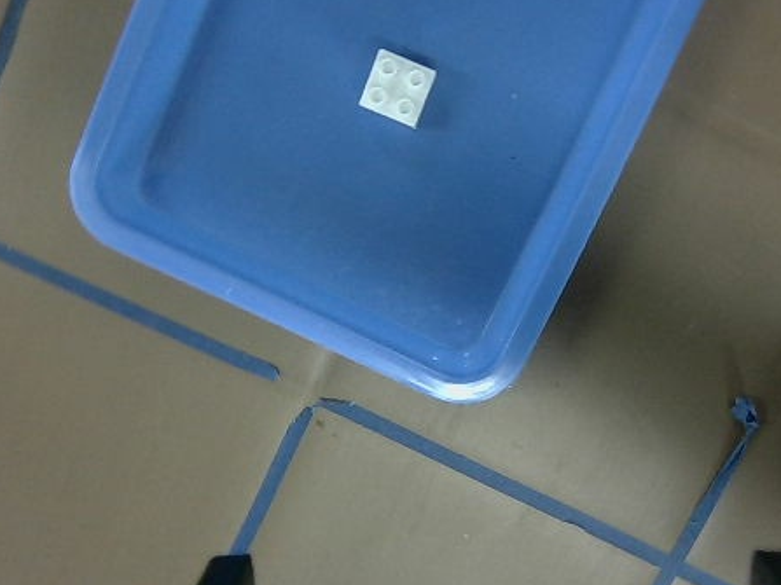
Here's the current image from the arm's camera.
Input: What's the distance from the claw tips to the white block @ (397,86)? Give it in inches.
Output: Approx. 13 inches.
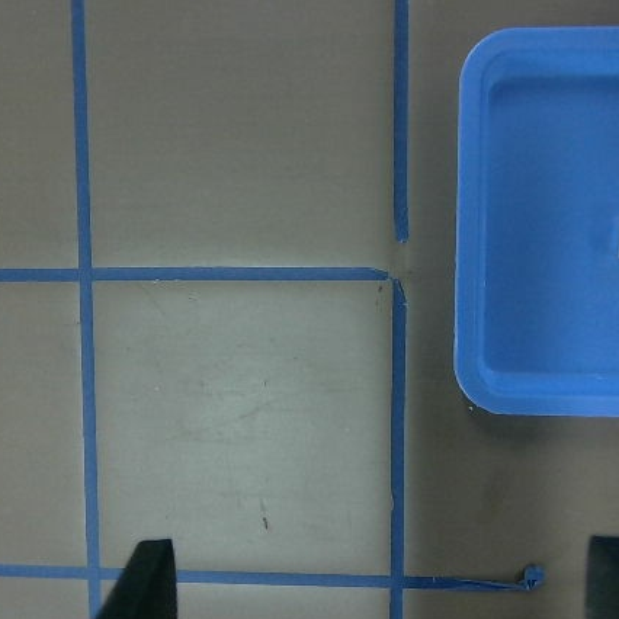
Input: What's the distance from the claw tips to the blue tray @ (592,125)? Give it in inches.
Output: Approx. 16 inches.
